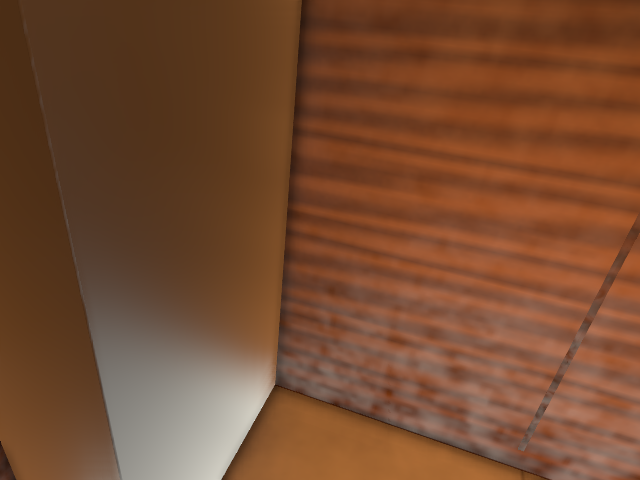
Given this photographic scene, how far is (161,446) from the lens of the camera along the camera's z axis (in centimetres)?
51.5

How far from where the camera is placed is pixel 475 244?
669mm

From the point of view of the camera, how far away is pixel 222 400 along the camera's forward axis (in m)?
0.67

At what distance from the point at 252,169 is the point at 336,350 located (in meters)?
0.45

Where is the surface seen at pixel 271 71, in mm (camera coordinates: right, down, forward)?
(-64, -224, 557)

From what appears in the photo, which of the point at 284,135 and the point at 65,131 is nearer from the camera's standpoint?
the point at 65,131

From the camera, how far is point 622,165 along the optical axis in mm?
557

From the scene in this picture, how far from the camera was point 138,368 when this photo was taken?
1.404 feet

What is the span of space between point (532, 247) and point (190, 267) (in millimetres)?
501

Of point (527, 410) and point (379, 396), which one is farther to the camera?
point (379, 396)

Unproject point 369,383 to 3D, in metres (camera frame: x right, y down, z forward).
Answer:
(0.103, 0.298, 0.870)

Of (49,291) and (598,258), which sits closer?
(49,291)

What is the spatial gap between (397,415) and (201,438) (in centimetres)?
43.3

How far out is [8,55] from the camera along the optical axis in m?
0.25

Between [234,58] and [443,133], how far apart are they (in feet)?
1.04

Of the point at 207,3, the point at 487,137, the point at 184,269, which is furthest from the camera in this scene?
the point at 487,137

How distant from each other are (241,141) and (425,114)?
0.27 metres

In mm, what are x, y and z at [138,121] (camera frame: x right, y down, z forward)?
(-149, -97, 344)

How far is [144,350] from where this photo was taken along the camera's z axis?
0.43m

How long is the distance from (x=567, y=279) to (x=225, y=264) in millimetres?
516

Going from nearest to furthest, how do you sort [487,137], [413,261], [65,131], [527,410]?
[65,131], [487,137], [413,261], [527,410]

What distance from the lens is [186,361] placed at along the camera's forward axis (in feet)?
1.72

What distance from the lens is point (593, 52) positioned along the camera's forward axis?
1.690ft
